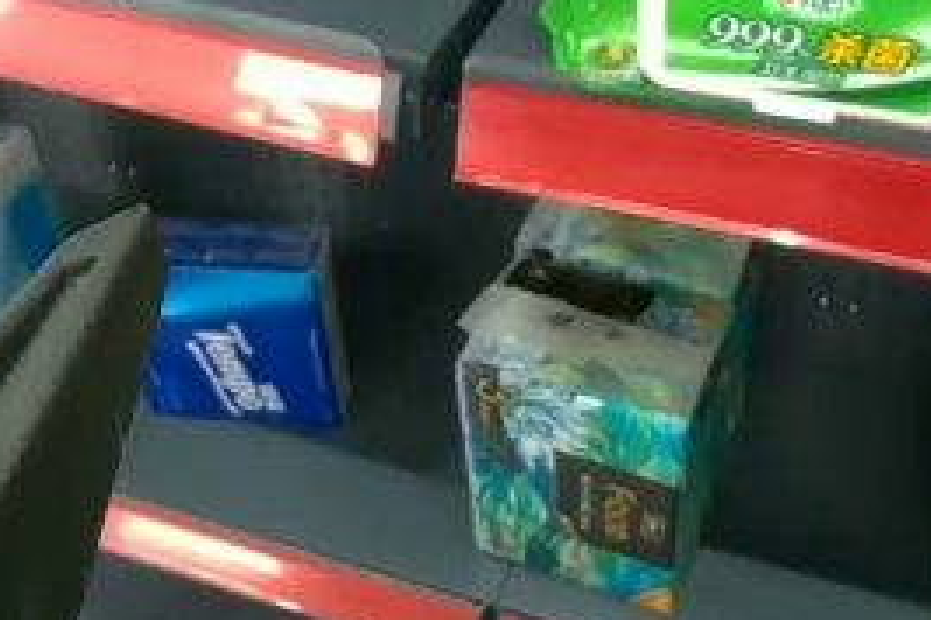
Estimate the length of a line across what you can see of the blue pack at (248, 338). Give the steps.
True span ≈ 15.7 cm
Edge pixels: (244, 420), (255, 224)
Apparent span = √((255 − 244)² + (420 − 224)²) = 196 px
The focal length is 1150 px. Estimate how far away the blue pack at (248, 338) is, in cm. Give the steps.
Depth = focal length × true span ÷ apparent span = 1150 × 15.7 ÷ 196 = 92.1 cm
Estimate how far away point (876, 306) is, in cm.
87.1
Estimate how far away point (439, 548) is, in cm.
81.4
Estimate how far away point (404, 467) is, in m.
0.863
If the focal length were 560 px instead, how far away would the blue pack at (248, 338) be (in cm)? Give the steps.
Depth = focal length × true span ÷ apparent span = 560 × 15.7 ÷ 196 = 44.9 cm
